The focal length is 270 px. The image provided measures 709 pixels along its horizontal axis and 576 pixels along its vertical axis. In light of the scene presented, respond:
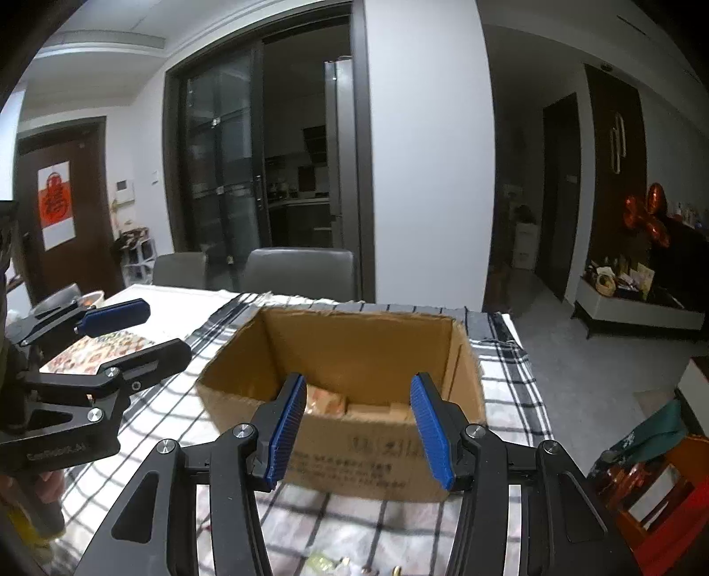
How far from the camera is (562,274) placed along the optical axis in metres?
2.201

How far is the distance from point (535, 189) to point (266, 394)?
365.0 centimetres

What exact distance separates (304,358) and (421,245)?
3.691ft

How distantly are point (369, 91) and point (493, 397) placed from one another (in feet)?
4.475

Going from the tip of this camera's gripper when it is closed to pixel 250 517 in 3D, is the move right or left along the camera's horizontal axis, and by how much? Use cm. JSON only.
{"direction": "left", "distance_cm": 2.6}

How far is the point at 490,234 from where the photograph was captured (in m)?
1.213

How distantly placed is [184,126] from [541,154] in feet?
12.196

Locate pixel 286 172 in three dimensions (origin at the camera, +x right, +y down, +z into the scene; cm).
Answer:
(-105.9, -193.5, 355.4)

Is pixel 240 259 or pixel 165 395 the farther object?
pixel 240 259

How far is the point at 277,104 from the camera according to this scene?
298.1 centimetres

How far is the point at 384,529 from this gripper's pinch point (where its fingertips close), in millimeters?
205

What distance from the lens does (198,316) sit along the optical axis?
0.645 metres

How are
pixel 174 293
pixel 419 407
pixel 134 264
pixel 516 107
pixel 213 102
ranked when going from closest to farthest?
1. pixel 419 407
2. pixel 174 293
3. pixel 213 102
4. pixel 134 264
5. pixel 516 107

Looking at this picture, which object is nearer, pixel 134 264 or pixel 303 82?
pixel 134 264

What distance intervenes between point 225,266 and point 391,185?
133.3cm

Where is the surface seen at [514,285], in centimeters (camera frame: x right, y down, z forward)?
(166.6, -21.2, 258.8)

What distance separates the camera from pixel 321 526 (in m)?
0.210

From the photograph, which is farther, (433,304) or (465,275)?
(433,304)

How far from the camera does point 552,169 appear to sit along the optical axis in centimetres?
222.3

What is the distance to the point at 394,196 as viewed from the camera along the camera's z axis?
1255 millimetres

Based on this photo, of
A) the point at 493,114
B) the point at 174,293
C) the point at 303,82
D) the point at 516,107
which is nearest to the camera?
the point at 174,293

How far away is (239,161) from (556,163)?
3057 mm

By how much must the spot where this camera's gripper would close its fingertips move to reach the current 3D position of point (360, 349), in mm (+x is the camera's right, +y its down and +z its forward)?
(1, 16, 190)

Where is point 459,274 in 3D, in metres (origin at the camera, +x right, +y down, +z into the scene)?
(0.521, -0.162, 1.345)

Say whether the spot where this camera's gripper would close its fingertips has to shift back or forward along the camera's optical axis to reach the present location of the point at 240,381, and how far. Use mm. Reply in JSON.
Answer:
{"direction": "forward", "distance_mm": 141}

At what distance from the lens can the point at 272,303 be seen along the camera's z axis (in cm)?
69.2

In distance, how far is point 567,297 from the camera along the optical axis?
2058 millimetres
